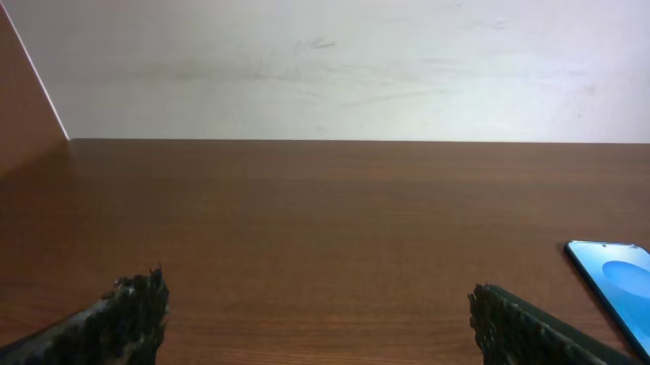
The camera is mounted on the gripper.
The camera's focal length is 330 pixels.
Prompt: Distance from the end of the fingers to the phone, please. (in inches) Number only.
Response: 14.6

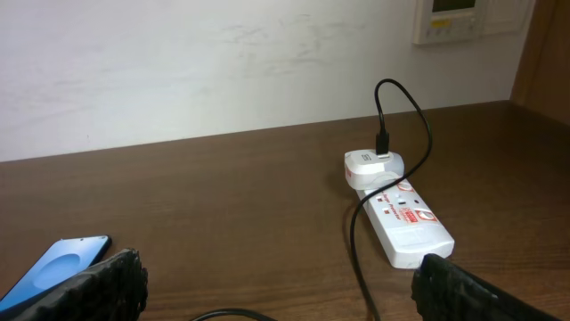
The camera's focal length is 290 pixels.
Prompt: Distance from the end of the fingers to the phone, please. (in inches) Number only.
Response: 14.0

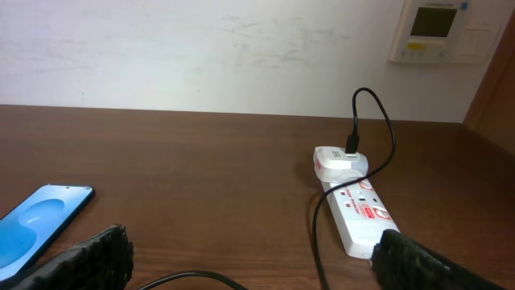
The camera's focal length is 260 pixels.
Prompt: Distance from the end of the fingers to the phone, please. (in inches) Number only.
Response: 13.0

